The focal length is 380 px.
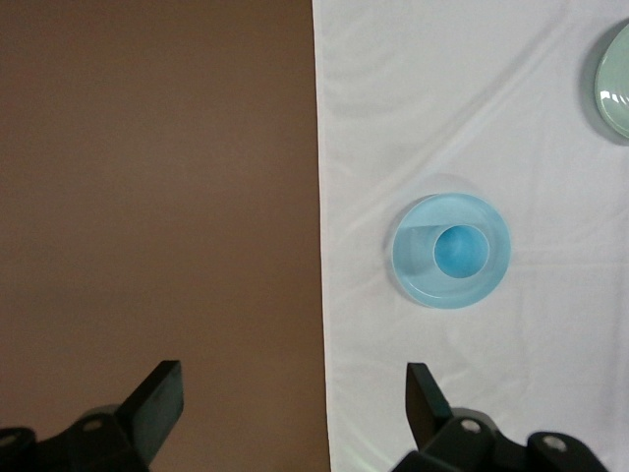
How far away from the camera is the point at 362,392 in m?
0.65

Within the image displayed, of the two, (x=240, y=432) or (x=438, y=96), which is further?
(x=240, y=432)

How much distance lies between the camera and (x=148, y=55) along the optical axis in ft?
1.87

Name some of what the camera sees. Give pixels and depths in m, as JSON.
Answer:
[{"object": "cup", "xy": [461, 251], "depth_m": 0.591}]

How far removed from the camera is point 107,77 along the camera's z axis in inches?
22.67

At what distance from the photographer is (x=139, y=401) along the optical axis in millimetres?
119

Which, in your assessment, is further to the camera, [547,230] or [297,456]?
[297,456]

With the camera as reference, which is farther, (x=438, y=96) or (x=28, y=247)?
(x=28, y=247)

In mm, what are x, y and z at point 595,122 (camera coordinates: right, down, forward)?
(420, -178, 571)

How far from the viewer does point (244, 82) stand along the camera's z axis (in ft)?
1.88

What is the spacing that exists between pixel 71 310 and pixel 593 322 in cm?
86.7

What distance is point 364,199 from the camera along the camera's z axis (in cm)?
59.5

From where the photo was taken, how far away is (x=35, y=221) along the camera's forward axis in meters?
0.61

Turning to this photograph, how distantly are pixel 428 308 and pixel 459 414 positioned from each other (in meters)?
0.53

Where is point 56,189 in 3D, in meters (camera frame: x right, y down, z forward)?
(-0.417, -0.081, 0.604)

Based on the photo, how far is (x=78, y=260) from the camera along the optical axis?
621mm

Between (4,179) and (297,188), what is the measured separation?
46.9 cm

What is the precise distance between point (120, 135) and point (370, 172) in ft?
1.29
